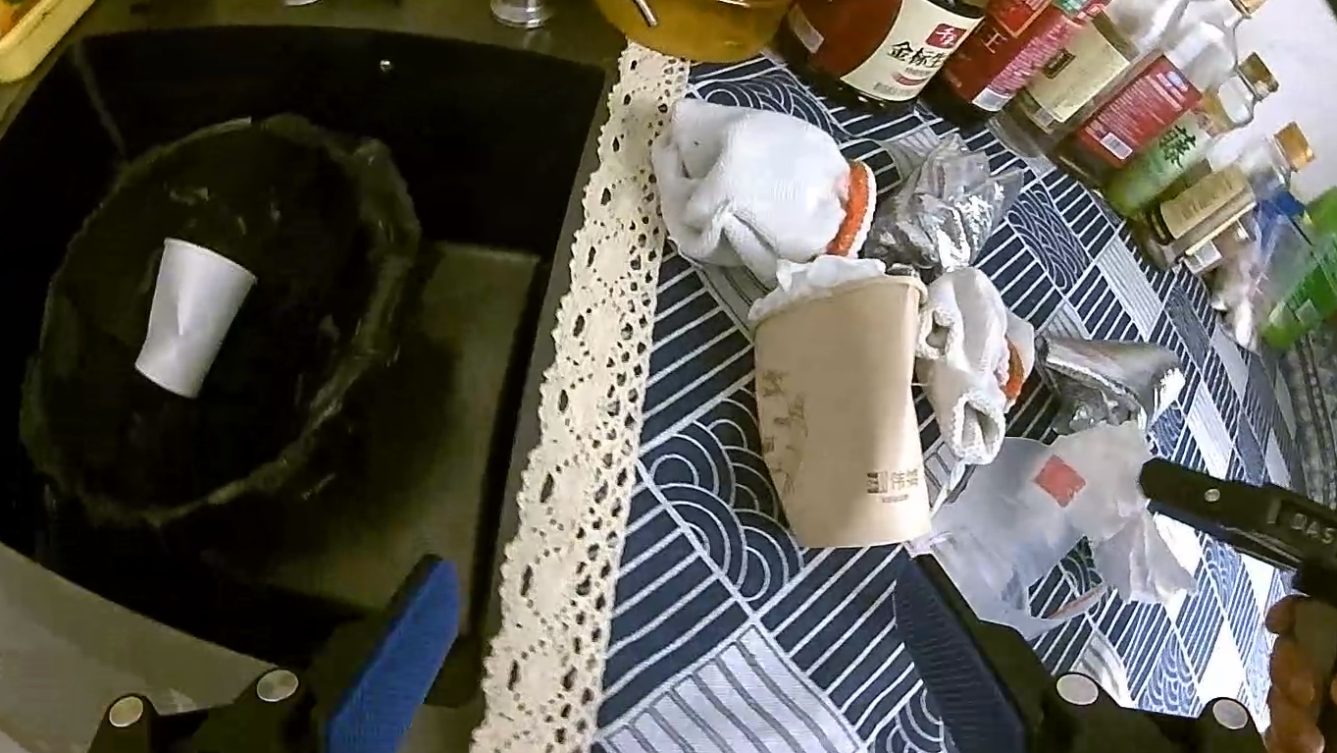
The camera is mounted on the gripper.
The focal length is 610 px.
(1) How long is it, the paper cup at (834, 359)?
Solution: approx. 8.7 cm
